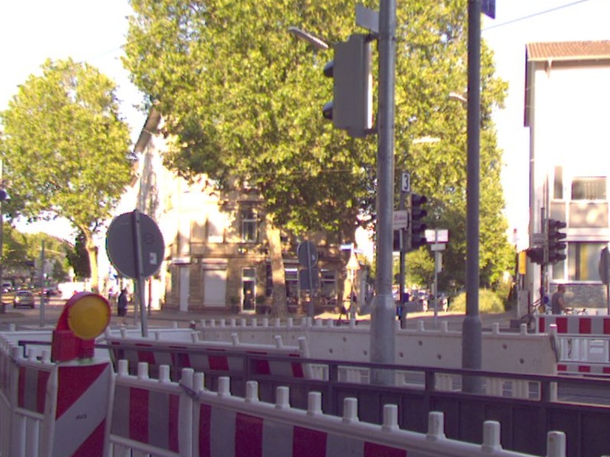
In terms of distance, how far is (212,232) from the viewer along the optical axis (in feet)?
178

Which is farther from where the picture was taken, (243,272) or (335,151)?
(243,272)

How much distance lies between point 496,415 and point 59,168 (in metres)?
57.2

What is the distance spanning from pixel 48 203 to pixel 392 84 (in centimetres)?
6201

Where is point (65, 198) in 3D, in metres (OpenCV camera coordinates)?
(-17.90, -2.12, 62.64)

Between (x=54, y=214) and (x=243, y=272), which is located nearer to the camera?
(x=243, y=272)

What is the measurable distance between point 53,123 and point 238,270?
17797 millimetres

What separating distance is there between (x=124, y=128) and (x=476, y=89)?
6002 cm

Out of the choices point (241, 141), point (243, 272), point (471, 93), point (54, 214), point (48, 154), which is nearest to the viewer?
point (471, 93)

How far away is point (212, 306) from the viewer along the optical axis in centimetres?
5407

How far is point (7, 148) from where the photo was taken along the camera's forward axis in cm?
6161

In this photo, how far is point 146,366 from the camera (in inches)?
152

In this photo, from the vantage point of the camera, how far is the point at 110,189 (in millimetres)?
71149

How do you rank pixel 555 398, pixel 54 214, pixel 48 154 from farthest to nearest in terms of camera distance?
pixel 54 214 → pixel 48 154 → pixel 555 398

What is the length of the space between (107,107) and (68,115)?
538 cm

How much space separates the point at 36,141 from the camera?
6022cm

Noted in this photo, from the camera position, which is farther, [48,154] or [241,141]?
[48,154]

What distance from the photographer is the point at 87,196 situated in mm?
62174

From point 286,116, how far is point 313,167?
178 inches

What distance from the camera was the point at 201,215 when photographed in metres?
54.4

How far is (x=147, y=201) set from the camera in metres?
76.0

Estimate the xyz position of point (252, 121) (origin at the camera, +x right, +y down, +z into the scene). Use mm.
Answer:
(-2395, -4870, 38762)

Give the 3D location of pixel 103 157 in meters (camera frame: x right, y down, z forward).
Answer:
(-14.31, -4.90, 59.50)
